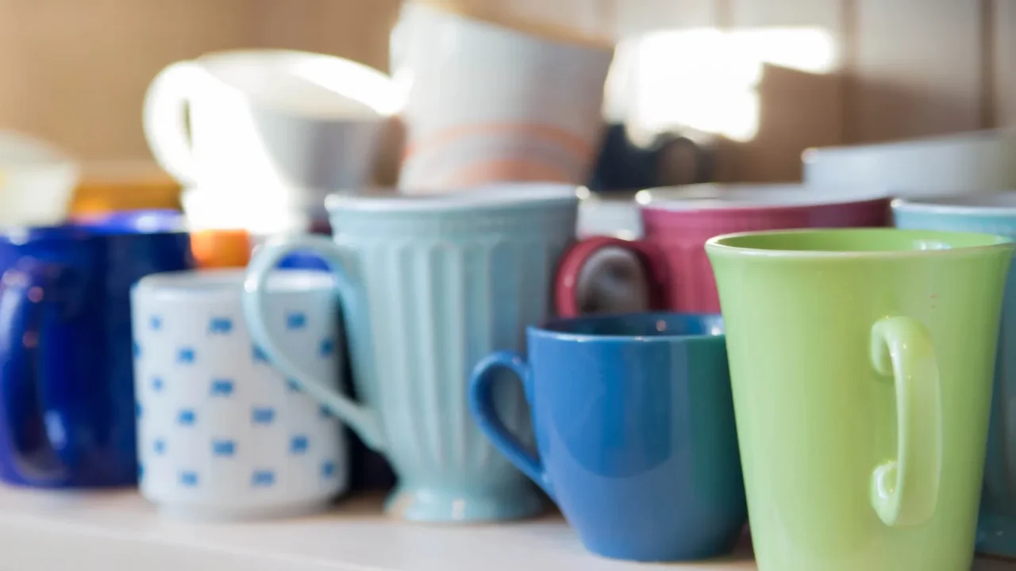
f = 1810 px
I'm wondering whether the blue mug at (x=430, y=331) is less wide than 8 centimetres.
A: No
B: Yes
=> A: No
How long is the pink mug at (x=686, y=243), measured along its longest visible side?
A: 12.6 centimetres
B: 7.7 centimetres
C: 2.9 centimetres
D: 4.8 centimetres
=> A: 12.6 centimetres
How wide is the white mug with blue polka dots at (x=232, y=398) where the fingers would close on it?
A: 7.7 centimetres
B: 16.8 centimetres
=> A: 7.7 centimetres
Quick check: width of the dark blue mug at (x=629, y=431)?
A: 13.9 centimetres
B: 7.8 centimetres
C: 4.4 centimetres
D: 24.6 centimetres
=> B: 7.8 centimetres
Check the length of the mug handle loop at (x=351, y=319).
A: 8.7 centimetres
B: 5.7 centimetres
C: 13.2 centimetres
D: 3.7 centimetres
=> A: 8.7 centimetres
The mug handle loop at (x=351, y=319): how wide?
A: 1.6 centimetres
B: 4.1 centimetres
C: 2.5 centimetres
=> B: 4.1 centimetres
